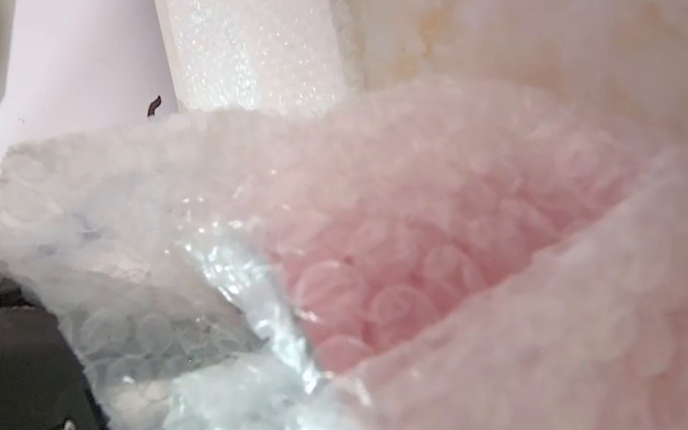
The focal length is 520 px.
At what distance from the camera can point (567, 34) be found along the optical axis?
0.130 metres

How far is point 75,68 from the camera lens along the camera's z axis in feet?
1.919

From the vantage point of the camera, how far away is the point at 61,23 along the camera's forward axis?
576mm

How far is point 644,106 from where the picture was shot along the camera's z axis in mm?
116

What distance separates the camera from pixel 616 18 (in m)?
0.118

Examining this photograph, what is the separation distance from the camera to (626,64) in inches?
4.65

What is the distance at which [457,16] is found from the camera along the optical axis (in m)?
0.161

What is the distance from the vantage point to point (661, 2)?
0.109 m

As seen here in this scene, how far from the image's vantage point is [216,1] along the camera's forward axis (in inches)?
13.80
